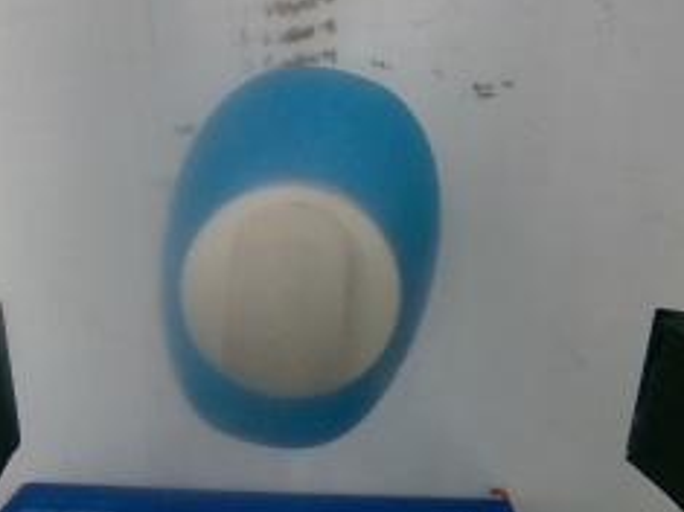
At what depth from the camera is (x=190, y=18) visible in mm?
262

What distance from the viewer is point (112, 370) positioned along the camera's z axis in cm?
29.4

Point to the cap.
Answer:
(295,292)

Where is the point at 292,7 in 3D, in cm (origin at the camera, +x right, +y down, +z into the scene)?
(-2.1, -10.2, 26.3)

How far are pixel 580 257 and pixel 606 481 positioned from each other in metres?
0.110

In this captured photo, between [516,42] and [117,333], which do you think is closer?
[516,42]

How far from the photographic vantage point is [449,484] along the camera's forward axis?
31.0cm

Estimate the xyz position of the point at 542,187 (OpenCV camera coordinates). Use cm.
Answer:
(8.3, -2.9, 28.2)

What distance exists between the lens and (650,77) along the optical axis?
274 mm

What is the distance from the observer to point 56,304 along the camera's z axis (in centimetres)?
28.6

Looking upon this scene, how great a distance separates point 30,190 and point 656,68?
27.0cm

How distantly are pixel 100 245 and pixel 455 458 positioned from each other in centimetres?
19.6

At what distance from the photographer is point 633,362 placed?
0.983 feet

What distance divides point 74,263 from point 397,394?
0.163 meters

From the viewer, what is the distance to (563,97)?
0.274 meters

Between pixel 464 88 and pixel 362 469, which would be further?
pixel 362 469

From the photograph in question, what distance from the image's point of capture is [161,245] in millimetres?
282
